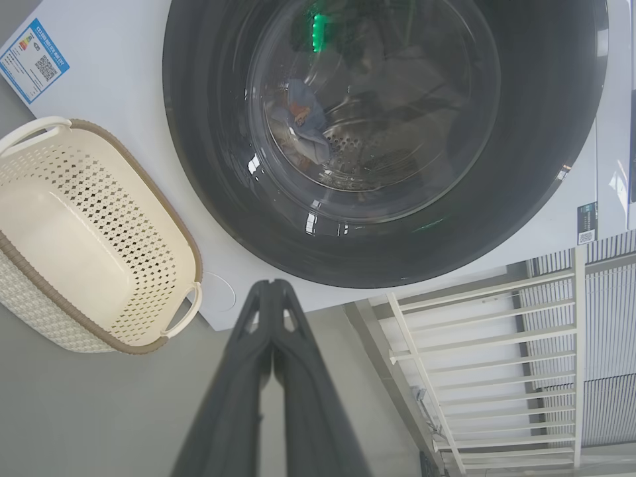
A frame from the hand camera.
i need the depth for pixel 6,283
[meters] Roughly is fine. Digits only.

0.29

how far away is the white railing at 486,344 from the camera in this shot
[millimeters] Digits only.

1512

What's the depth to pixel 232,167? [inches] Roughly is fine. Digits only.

16

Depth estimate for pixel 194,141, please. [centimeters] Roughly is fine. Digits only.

39

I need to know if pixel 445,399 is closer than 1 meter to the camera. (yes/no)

no

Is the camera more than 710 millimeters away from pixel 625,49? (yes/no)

no

